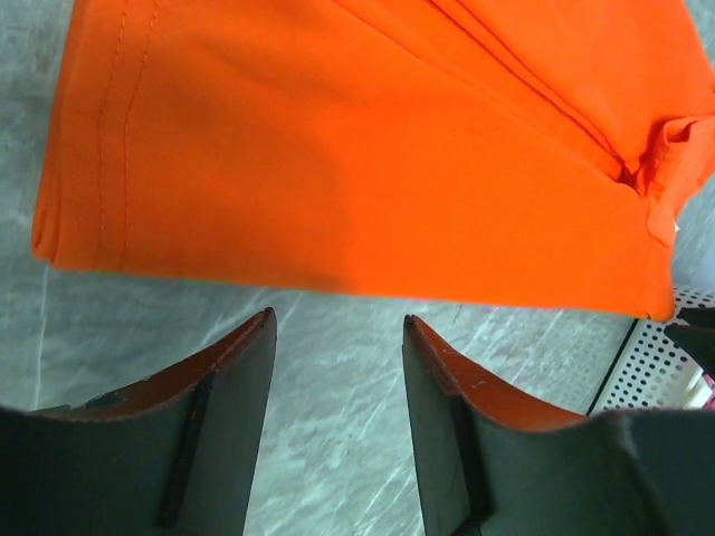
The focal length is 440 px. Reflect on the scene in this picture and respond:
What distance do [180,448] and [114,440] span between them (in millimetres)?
21

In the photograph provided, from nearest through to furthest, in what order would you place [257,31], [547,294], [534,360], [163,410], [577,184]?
[163,410] → [257,31] → [577,184] → [547,294] → [534,360]

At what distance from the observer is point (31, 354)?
0.14 metres

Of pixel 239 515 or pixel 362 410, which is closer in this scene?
pixel 239 515

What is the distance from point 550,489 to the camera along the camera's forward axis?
0.145 ft

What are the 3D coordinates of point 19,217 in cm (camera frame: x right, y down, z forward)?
(-9.3, -1.5, 12.0)

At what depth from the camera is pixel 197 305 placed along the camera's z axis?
6.47 inches

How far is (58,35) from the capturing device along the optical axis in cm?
11.0

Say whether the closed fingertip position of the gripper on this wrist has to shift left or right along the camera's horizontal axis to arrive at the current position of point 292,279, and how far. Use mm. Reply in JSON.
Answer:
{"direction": "left", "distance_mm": 20}

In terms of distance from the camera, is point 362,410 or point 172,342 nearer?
point 172,342

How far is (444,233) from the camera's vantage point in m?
0.23

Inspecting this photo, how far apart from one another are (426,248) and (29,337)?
166mm

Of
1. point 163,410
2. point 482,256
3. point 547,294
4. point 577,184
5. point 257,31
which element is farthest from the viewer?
point 547,294

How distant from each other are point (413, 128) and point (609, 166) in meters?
0.22

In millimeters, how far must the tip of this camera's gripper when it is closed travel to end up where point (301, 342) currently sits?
61

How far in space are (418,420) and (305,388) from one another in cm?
11.9

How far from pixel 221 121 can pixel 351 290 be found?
0.09 m

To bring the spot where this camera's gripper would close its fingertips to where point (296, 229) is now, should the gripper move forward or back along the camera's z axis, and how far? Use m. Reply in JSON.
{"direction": "forward", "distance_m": 0.020}

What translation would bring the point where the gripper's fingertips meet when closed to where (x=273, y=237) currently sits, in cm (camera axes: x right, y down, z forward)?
(-2.5, -3.0, 1.5)

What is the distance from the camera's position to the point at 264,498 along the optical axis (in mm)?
234

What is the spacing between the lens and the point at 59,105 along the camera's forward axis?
0.11 metres

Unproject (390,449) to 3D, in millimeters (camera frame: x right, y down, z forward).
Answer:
(24, 122, 296)

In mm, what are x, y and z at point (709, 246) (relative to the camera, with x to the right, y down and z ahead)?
(539, -38, 659)

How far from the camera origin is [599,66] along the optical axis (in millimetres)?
264

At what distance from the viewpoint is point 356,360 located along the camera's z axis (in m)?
0.24

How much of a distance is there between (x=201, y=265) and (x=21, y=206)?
0.170 ft

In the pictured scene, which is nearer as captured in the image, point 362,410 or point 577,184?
point 362,410
